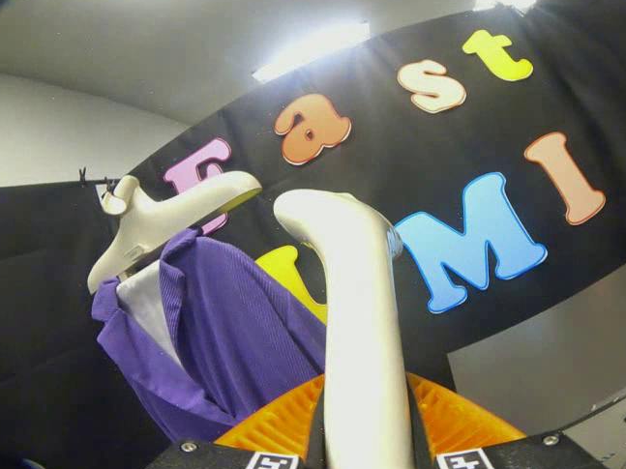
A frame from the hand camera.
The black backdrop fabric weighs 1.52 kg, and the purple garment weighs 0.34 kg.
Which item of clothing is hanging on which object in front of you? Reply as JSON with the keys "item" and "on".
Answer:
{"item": "purple garment", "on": "cream hanger"}
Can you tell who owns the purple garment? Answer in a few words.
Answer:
No, I can't tell its owner.
How much distance lies between the purple shirt near (221, 333) and the spot near (361, 333), point to point, in cm?
Answer:
27
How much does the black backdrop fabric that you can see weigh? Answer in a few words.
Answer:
1.52 kg
How much farther than the spot near (608, 352) is point (335, 110) from the camera, in cm?
Answer:
68
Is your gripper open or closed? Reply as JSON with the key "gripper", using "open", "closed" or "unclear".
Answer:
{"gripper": "unclear"}
Estimate the distance between the camera and the purple shirt near (221, 333). (in cm)
Answer:
34
